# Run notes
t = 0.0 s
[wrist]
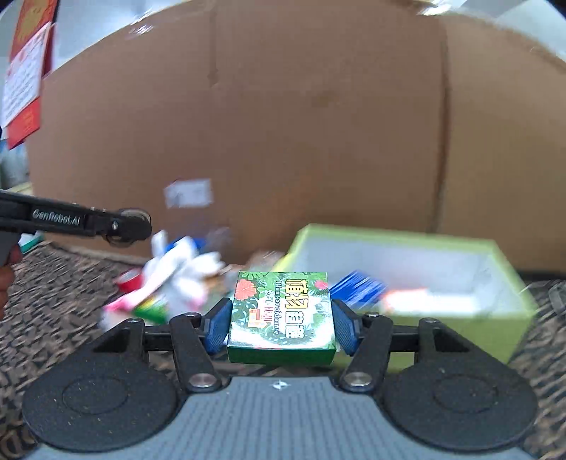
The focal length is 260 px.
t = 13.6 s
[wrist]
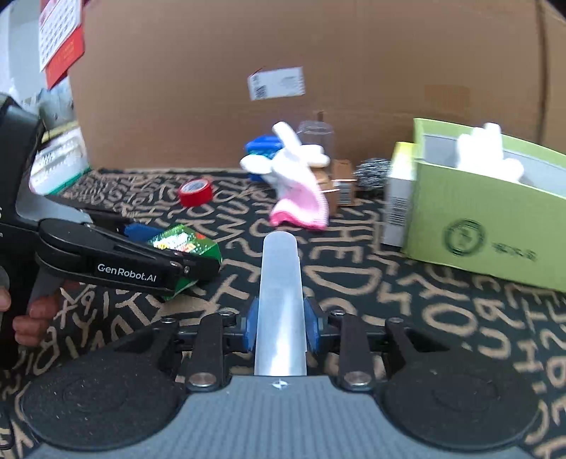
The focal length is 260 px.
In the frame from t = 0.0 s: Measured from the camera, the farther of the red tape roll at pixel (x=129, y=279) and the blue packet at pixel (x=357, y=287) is the red tape roll.
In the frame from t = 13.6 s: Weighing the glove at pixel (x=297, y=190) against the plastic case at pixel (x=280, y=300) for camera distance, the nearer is the plastic case.
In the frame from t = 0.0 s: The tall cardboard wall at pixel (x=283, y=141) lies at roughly 35 centimetres from the camera.
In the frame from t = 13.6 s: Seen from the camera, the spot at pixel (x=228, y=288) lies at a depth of 20 centimetres.
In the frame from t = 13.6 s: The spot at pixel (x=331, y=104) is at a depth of 32 centimetres.
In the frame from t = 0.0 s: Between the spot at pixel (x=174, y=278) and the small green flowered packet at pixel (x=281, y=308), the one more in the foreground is the small green flowered packet at pixel (x=281, y=308).
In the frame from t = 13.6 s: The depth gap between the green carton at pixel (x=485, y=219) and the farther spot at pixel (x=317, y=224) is 9 centimetres.
